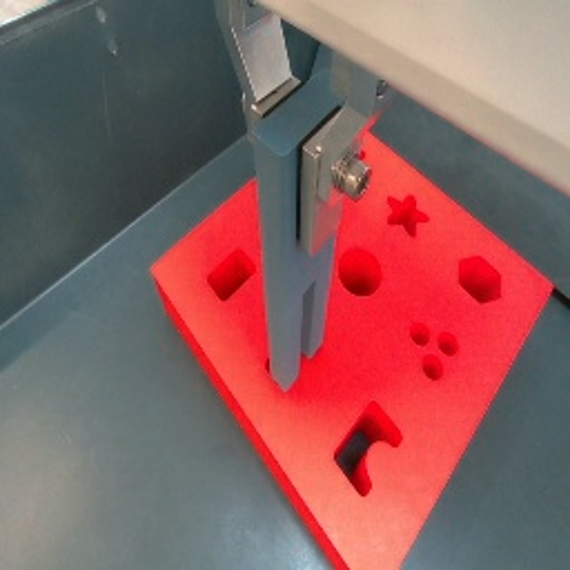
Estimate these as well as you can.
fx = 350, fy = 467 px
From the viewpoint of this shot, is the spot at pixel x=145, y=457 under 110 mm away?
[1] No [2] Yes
1
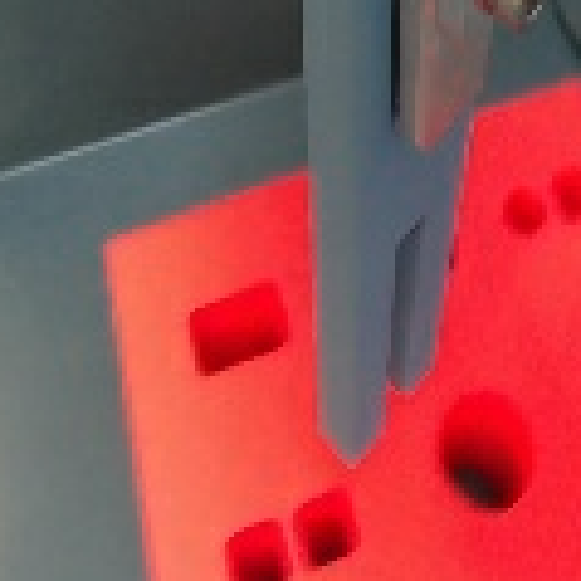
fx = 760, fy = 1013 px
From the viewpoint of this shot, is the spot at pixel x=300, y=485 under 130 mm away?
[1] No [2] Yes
1
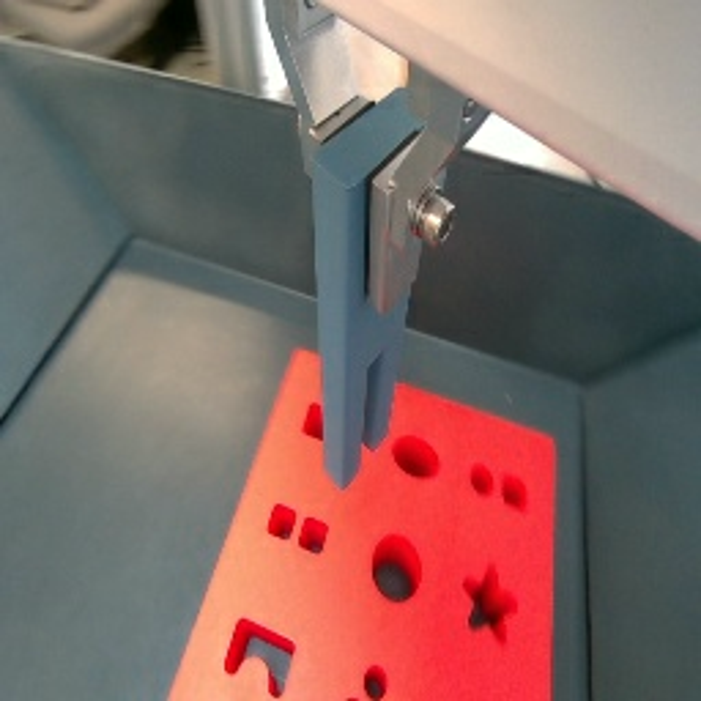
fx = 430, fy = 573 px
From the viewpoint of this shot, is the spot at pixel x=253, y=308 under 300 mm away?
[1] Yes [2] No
2
